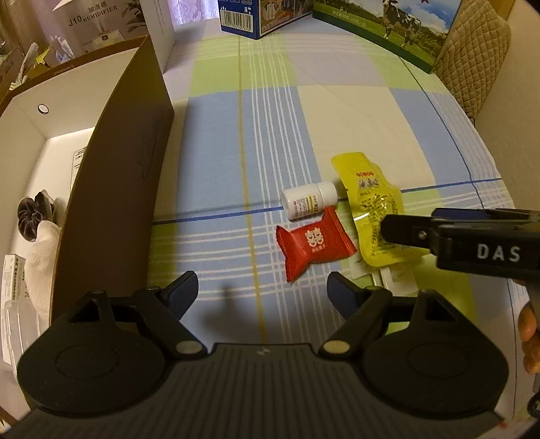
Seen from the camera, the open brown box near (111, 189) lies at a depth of 150 millimeters.
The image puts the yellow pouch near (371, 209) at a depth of 188 millimeters.
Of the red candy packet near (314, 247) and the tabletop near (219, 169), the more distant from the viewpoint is the tabletop.
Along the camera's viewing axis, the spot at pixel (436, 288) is 197 millimeters out.
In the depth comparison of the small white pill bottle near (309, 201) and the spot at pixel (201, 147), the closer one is the small white pill bottle near (309, 201).
